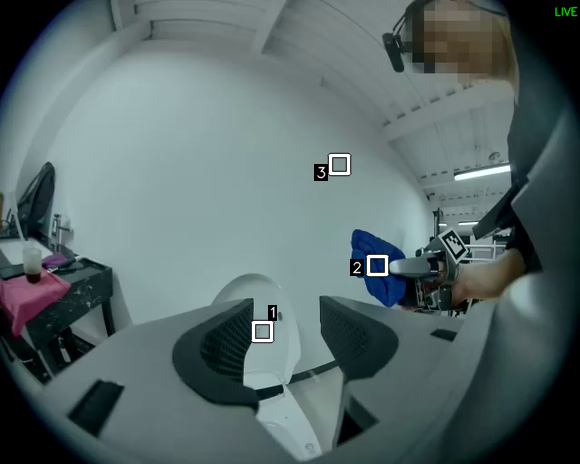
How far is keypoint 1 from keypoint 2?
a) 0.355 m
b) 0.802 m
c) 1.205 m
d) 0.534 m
d
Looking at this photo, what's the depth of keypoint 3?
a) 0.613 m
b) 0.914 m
b
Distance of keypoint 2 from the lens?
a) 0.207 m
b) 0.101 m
a
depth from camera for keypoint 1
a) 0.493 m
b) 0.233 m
a
